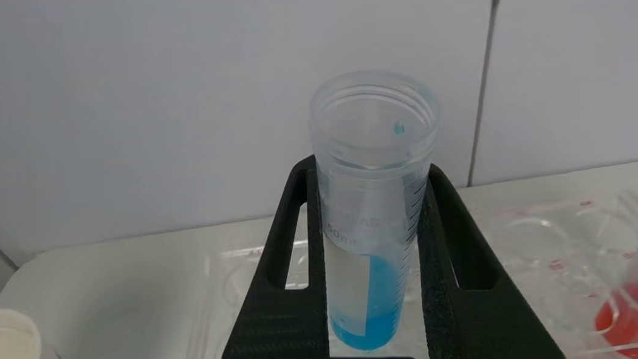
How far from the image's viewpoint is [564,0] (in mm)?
235

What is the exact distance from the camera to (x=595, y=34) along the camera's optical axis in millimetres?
250

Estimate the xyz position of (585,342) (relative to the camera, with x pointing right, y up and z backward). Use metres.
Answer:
(0.159, -0.097, -0.225)

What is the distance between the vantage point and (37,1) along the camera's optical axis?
21.9 centimetres

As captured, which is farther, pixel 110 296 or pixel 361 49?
pixel 110 296

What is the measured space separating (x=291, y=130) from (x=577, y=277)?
22.2 cm

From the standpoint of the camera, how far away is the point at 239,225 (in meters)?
0.338

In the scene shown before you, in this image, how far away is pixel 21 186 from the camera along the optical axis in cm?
30.2

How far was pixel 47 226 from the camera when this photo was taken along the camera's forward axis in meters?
0.331

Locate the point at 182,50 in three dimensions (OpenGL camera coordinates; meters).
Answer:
(-0.083, 0.078, -0.241)

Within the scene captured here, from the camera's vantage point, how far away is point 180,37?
236mm

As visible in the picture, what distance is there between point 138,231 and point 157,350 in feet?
0.370

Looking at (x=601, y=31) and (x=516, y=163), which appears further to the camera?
(x=516, y=163)

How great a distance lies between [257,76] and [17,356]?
0.190m

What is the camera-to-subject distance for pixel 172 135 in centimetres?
28.1

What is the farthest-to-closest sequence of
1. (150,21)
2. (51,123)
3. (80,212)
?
(80,212) > (51,123) > (150,21)

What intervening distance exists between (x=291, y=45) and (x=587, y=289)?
250 millimetres

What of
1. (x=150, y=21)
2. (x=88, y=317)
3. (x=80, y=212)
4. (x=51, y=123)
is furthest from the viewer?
(x=80, y=212)

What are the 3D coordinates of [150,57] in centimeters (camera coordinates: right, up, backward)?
(-10.3, 7.5, -24.3)

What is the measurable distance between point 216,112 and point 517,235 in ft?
0.776

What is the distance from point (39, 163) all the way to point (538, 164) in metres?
0.387

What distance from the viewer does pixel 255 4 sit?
0.741ft
